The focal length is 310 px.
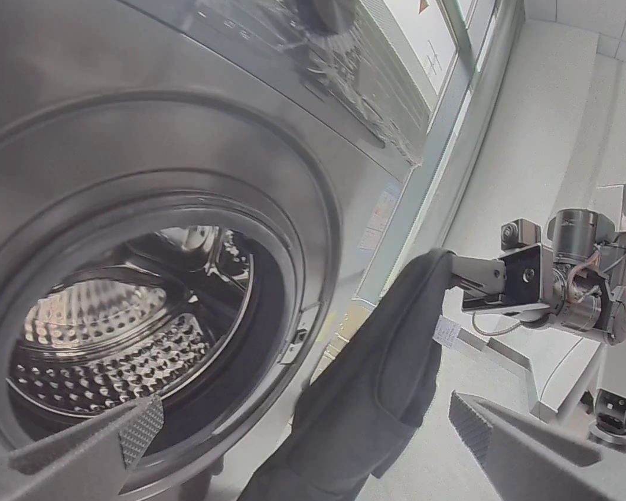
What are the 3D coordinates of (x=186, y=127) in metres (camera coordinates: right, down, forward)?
(-0.079, -0.077, 0.175)

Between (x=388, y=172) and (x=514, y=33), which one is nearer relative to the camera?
(x=388, y=172)

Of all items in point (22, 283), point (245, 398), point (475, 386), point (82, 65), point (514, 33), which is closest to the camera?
point (82, 65)

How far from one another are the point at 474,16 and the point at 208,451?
2710 millimetres

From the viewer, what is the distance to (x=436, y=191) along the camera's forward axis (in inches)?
83.11

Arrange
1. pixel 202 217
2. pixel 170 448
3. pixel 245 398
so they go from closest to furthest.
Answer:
pixel 202 217
pixel 170 448
pixel 245 398

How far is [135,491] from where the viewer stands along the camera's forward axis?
0.28m

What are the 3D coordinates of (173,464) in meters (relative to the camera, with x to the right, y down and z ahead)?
(-0.174, 0.274, 0.322)

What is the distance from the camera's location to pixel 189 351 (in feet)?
1.42

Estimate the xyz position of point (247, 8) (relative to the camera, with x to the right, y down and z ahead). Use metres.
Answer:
(-0.038, -0.144, 0.150)

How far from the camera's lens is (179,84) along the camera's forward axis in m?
0.15

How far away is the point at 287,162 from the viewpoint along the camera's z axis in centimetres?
25.5

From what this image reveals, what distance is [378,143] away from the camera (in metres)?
0.33

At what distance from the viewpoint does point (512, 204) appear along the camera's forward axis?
2.05 metres

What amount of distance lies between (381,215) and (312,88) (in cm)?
24.0

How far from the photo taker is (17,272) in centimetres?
12.9

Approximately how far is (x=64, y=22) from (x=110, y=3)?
24mm

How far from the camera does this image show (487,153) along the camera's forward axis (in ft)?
7.07

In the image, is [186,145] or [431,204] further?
[431,204]

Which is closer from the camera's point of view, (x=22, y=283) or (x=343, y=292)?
(x=22, y=283)

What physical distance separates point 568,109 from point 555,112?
106 millimetres

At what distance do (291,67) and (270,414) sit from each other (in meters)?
0.47

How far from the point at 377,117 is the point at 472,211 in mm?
2264
